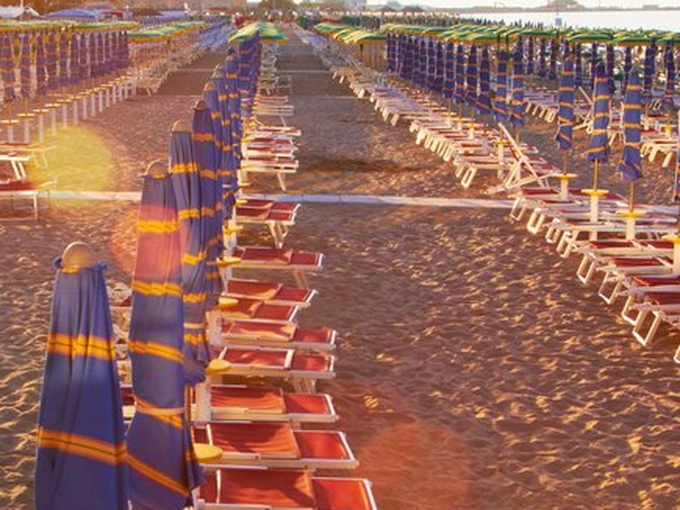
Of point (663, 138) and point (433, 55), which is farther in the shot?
point (433, 55)

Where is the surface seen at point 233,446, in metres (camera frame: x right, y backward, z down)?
(-0.64, -7.82, 1.16)

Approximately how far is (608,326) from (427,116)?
18.4 meters

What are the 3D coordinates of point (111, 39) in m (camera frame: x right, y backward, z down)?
(-8.42, -47.56, -7.93)

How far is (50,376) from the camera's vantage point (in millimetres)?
3895

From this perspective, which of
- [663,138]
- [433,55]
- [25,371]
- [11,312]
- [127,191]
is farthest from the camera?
[433,55]

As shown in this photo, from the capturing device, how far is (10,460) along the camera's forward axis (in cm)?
857

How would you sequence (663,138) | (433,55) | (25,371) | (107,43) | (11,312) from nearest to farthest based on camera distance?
(25,371) < (11,312) < (663,138) < (433,55) < (107,43)

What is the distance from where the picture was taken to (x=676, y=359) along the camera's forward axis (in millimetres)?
11590

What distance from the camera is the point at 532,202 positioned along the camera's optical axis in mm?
17676

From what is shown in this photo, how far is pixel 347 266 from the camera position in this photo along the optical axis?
15419 mm

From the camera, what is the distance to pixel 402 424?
967cm

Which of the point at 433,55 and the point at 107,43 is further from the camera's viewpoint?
the point at 107,43

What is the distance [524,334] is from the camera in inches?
485

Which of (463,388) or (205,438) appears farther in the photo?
(463,388)

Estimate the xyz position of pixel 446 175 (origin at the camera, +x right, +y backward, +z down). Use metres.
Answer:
(1.91, -23.67, -1.42)

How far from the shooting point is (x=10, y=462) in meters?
8.55

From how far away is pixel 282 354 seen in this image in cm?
997

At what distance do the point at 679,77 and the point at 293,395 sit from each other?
38723mm

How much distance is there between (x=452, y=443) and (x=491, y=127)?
2047 centimetres

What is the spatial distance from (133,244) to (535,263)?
499cm

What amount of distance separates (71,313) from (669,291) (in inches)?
375

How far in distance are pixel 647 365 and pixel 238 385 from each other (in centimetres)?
382
